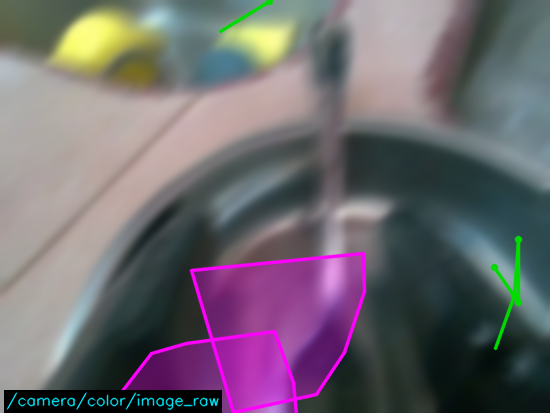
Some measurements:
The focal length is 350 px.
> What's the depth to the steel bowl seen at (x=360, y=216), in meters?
0.134
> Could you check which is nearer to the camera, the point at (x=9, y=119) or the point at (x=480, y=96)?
point at (x=9, y=119)
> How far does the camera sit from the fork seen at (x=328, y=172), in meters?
0.112
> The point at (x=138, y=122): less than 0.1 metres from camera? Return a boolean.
false
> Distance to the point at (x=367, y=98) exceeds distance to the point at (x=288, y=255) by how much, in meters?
0.043
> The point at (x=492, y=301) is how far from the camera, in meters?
0.061
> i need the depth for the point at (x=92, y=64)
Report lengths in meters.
0.347
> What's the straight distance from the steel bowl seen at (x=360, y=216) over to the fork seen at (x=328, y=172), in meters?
0.031
